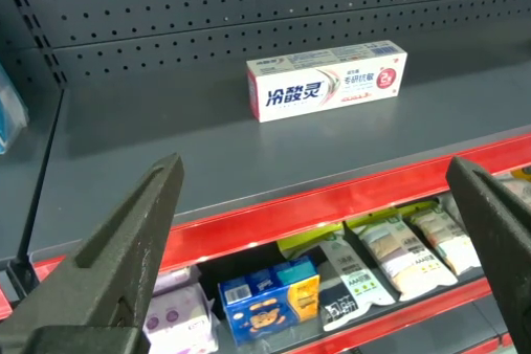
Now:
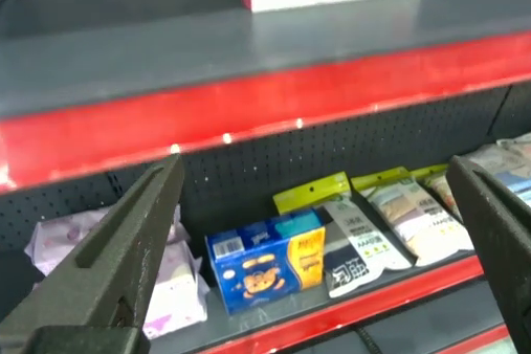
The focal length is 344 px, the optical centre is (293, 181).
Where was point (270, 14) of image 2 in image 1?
[275, 122]
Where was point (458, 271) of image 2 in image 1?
[437, 304]
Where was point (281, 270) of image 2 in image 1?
[282, 309]
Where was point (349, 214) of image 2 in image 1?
[342, 253]
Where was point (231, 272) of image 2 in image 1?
[240, 314]
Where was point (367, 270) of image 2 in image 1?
[356, 306]
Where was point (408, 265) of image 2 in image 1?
[393, 301]
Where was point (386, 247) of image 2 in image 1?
[374, 285]
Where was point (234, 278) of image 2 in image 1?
[242, 318]
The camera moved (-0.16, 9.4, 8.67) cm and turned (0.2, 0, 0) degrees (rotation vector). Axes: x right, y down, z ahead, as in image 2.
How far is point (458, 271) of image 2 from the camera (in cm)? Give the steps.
In image 1: (437, 304)
Lens distortion: small
Without the rotation = (437, 304) rotated by (-0.2, 0, 0) degrees = (437, 305)
Disparity in y = 305 - 271 = 34 px
Pixels from centre = 305 - 181 = 124 px
Depth = (focal length * move down - pixels from centre * move ahead) / disparity = (344 * 9.4 - 124 * 8.67) / 34 = (3233.6 - 1075.08) / 34 = 2158.52 / 34 = 63.5 cm
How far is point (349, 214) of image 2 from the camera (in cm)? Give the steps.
In image 1: (342, 253)
Lens distortion: small
Without the rotation = (342, 253) rotated by (-0.2, 0, 0) degrees = (342, 254)
Disparity in y = 254 - 214 = 40 px
Pixels from centre = 254 - 181 = 73 px
Depth = (focal length * move down - pixels from centre * move ahead) / disparity = (344 * 9.4 - 73 * 8.67) / 40 = (3233.6 - 632.91) / 40 = 2600.69 / 40 = 65.0 cm
